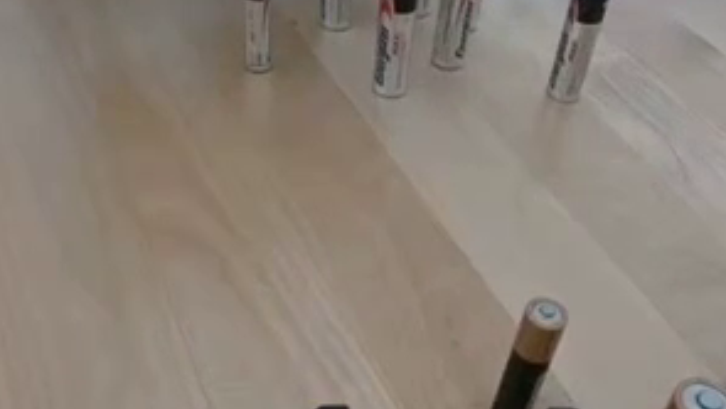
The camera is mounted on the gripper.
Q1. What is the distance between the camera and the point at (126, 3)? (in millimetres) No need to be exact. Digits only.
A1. 360

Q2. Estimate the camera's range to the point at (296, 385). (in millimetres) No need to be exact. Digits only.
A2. 209

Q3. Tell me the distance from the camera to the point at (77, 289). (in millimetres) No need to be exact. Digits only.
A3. 230

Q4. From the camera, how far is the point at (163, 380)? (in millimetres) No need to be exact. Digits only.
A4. 207

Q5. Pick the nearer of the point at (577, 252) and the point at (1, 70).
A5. point at (577, 252)

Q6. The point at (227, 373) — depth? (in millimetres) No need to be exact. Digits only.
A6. 211

